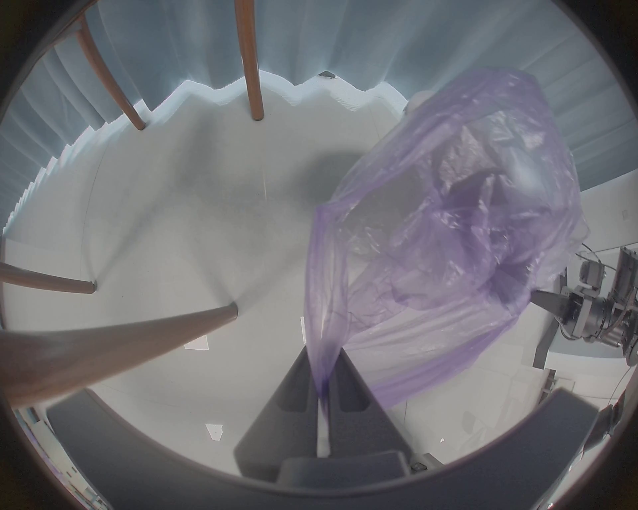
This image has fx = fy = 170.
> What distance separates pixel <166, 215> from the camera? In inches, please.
about 10.7 inches
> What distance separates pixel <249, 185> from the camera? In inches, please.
about 12.2 inches
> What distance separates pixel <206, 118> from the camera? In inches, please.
about 12.1 inches
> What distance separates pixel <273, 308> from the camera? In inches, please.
about 11.1 inches
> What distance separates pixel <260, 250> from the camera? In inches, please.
about 11.6 inches
